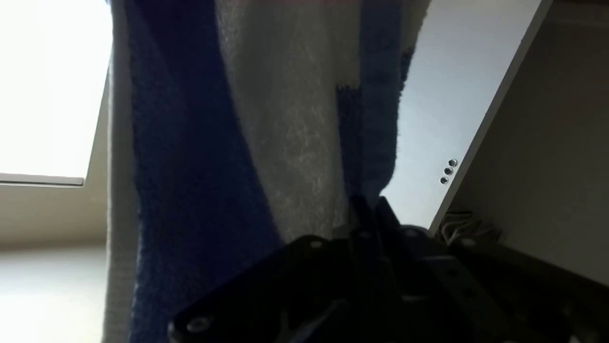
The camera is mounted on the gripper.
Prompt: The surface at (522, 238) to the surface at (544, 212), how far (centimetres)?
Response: ~13.4 centimetres

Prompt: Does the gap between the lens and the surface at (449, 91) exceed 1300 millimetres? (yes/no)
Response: no

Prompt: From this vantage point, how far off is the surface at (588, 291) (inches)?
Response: ~3.8 inches

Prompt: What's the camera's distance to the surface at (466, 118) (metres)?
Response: ~0.977 metres

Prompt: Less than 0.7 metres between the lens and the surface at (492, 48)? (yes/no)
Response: no

